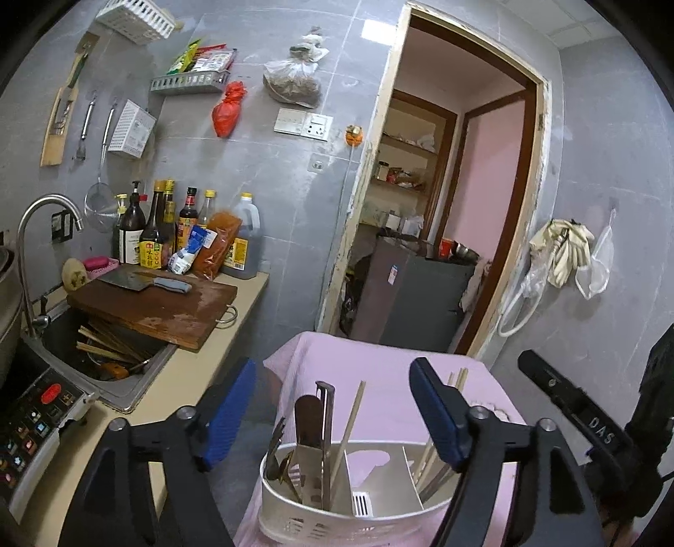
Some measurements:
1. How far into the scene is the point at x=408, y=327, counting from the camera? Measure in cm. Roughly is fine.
138 centimetres
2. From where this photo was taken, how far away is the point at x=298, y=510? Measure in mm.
131 millimetres
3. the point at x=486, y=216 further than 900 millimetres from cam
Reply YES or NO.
YES
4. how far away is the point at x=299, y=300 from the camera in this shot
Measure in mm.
895 millimetres
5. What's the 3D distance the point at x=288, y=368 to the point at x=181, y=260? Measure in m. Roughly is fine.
0.45 metres
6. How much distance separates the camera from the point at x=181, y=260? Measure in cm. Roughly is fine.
64 centimetres
